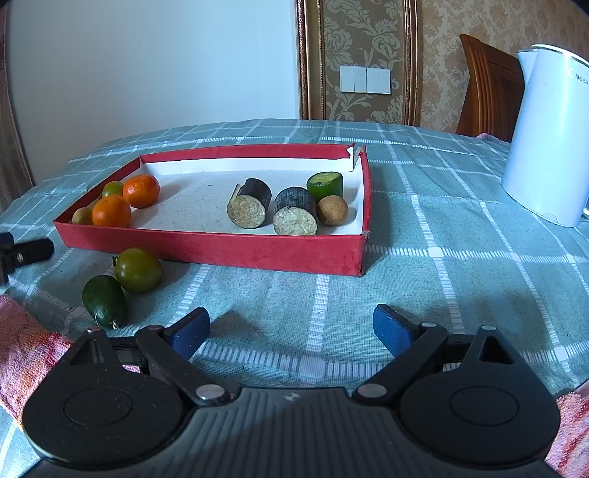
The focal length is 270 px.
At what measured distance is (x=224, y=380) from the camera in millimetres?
129

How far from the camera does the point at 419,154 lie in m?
0.401

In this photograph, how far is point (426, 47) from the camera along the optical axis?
2.339ft

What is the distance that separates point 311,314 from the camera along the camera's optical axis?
16.5cm

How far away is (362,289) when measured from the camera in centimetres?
17.9

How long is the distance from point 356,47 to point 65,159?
1.195 meters

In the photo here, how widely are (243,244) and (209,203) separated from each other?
0.125m

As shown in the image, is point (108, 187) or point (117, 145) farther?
point (117, 145)

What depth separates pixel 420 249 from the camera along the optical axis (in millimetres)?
209

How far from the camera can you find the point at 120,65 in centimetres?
68.0

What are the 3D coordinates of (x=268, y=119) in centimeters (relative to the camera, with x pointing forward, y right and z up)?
(60.6, -5.6, 29.9)

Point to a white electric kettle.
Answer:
[549,140]

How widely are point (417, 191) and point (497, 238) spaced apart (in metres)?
0.111

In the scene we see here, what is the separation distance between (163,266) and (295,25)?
805 mm

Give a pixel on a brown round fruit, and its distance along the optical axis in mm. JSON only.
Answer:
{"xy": [332, 210], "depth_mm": 221}

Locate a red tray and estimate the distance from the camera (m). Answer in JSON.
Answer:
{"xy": [206, 248], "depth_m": 0.188}

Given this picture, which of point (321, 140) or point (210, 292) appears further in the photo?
point (321, 140)

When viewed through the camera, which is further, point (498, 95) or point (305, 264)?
point (498, 95)

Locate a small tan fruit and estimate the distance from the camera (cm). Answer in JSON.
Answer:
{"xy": [82, 216], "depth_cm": 23.6}

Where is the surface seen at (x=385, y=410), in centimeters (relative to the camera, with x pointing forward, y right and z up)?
(4.9, 2.0, -3.6)

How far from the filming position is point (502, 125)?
759 millimetres

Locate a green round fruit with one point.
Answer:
(112, 188)

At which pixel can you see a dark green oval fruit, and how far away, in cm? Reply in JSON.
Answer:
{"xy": [104, 300], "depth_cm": 14.4}
